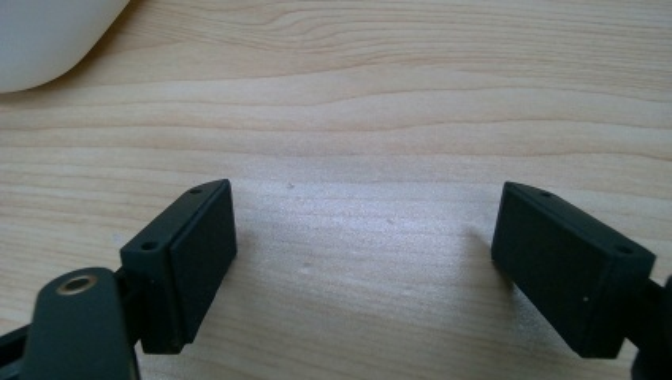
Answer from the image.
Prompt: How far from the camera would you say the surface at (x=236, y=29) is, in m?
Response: 0.147 m

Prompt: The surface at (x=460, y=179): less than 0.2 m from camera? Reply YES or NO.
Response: YES

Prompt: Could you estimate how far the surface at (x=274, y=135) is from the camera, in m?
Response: 0.121 m

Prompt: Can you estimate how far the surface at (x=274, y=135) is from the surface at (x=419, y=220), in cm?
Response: 5.7 cm

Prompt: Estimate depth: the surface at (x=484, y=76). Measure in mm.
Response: 135 mm

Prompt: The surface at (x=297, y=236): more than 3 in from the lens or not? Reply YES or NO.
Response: YES

